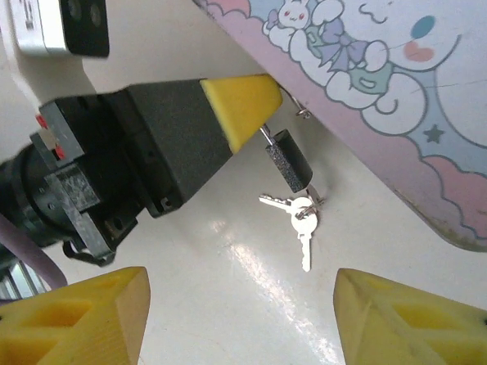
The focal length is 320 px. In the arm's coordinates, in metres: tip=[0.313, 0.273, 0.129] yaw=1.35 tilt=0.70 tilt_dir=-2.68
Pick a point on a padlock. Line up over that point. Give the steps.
Padlock: at (289, 162)
Going straight down, the gripper lands at: (330, 235)
Offset right in the image: about -0.013 m
Offset up in the image: about 0.042 m
Image right, in the arm's axes = (cos(yaw), sin(yaw)) = (cos(1.35), sin(1.35)) = (0.219, 0.976)
Image up, in the arm's axes = (-sin(yaw), cos(yaw)) = (-0.976, 0.219)
Move = offset right * image right + offset up * image up = -0.013 * (0.219, 0.976) + 0.042 * (-0.976, 0.219) = (-0.044, -0.003) m
Goal = tip + move = (0.313, 0.273) + (-0.044, -0.003) = (0.269, 0.270) m
Distance to move = sqrt((-0.044)^2 + (-0.003)^2) = 0.044 m
Lined up to begin with (within 0.02 m)? 0.044 >= 0.02, so no
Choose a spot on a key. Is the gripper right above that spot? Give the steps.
Key: at (303, 216)
Going straight down, the gripper lands at: (330, 235)
Offset right in the image: about -0.017 m
Offset up in the image: about 0.011 m
Image right, in the arm's axes = (cos(yaw), sin(yaw)) = (cos(1.35), sin(1.35)) = (0.219, 0.976)
Image up, in the arm's axes = (-sin(yaw), cos(yaw)) = (-0.976, 0.219)
Move = offset right * image right + offset up * image up = -0.017 * (0.219, 0.976) + 0.011 * (-0.976, 0.219) = (-0.014, -0.014) m
Goal = tip + move = (0.313, 0.273) + (-0.014, -0.014) = (0.299, 0.259) m
Distance to move = sqrt((-0.014)^2 + (-0.014)^2) = 0.01980 m
Lined up (within 0.02 m)? 0.01980 < 0.02, so yes
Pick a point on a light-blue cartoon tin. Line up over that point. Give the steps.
Light-blue cartoon tin: at (386, 70)
Going straight down, the gripper lands at: (330, 235)
Offset right in the image: about 0.039 m
Offset up in the image: about 0.069 m
Image right, in the arm's axes = (cos(yaw), sin(yaw)) = (cos(1.35), sin(1.35)) = (0.219, 0.976)
Image up, in the arm's axes = (-sin(yaw), cos(yaw)) = (-0.976, 0.219)
Move = offset right * image right + offset up * image up = 0.039 * (0.219, 0.976) + 0.069 * (-0.976, 0.219) = (-0.059, 0.053) m
Goal = tip + move = (0.313, 0.273) + (-0.059, 0.053) = (0.254, 0.326) m
Distance to move = sqrt((-0.059)^2 + 0.053^2) = 0.079 m
Lined up to begin with (within 0.02 m)? 0.079 >= 0.02, so no
